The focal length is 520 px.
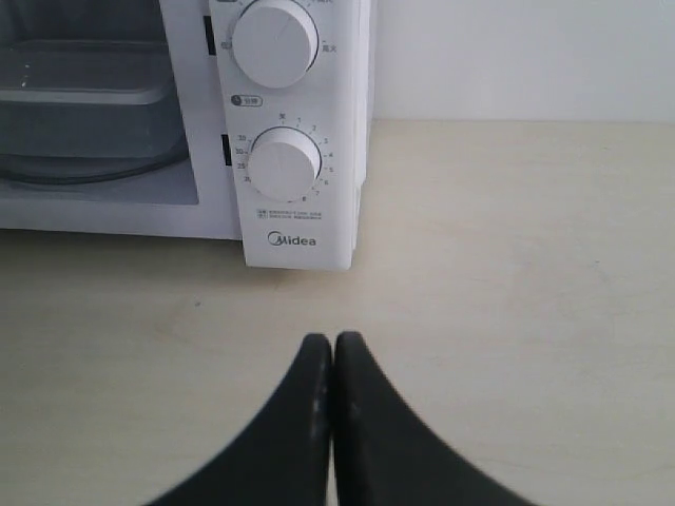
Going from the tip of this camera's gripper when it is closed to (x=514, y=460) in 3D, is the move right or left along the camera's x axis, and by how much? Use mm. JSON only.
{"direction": "right", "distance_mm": 101}

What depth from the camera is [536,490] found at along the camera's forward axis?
280 millimetres

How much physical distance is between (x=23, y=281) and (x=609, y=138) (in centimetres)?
63.3

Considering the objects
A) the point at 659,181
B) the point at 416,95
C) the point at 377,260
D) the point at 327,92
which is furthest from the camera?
the point at 416,95

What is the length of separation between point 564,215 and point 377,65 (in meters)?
0.287

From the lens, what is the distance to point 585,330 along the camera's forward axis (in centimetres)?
37.4

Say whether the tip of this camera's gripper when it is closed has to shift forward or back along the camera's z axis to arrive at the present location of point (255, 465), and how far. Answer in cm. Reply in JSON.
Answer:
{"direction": "back", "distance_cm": 5.3}

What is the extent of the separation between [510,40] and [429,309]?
37.4cm

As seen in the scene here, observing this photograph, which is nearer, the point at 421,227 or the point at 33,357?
the point at 33,357

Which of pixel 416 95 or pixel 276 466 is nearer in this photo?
pixel 276 466

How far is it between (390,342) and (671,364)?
0.186m

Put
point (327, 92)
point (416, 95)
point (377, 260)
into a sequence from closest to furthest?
point (327, 92)
point (377, 260)
point (416, 95)

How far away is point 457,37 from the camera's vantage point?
1.990ft

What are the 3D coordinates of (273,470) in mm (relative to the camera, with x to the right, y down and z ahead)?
(-8, 30, 66)

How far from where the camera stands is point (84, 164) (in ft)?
1.554

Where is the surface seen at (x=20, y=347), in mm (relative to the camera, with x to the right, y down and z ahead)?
(-221, 81, 369)

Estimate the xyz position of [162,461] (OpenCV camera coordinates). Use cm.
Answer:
(-9.8, 13.0, 29.7)

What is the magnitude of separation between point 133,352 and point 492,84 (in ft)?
1.651

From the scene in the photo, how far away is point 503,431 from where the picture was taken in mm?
309

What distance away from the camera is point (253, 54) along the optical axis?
0.952 ft

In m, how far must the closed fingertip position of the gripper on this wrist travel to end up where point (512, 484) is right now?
0.216

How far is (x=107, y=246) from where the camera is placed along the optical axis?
462mm

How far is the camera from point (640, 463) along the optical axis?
292 millimetres

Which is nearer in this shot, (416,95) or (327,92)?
(327,92)

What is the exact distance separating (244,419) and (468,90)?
19.18 inches

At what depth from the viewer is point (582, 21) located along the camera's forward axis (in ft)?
1.918

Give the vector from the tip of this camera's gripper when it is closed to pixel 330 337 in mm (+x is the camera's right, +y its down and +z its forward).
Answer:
(-3, 44, 251)
